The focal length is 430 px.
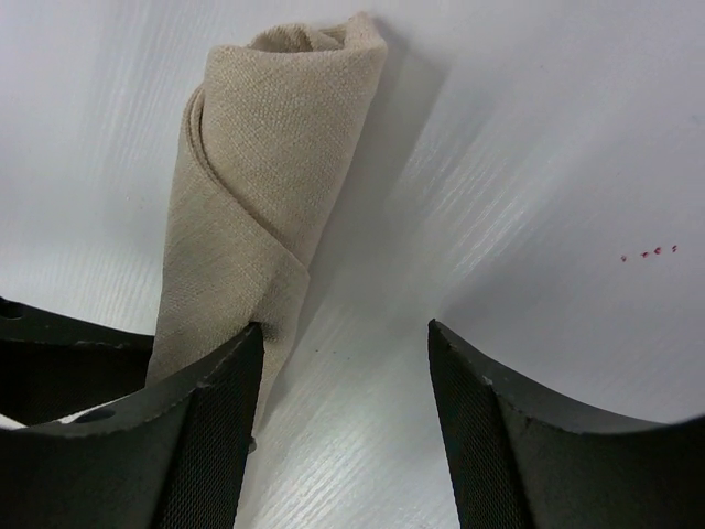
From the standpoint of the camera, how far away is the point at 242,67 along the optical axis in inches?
4.43

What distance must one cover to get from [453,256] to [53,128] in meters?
0.190

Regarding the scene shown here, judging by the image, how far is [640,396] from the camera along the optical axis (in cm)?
13.3

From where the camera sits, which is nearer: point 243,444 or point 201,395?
point 201,395

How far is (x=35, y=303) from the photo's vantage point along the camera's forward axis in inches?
9.36

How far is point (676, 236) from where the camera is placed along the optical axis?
11.8cm

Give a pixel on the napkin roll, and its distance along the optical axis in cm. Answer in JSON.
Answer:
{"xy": [266, 165], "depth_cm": 12.3}

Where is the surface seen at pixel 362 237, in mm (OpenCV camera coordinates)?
(4, -10, 154)

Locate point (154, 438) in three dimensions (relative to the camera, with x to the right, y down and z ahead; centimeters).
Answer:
(-3.0, 2.6, 6.5)

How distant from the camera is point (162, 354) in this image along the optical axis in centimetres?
15.8

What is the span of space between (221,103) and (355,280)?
0.075 metres

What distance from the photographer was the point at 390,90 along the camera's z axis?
0.137m

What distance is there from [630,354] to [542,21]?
3.97 inches

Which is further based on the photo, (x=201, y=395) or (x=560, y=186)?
(x=560, y=186)

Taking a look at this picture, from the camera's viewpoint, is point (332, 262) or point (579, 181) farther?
point (332, 262)

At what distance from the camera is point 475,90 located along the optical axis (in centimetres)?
12.8

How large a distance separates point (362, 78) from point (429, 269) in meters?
0.065

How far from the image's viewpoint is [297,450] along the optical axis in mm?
193
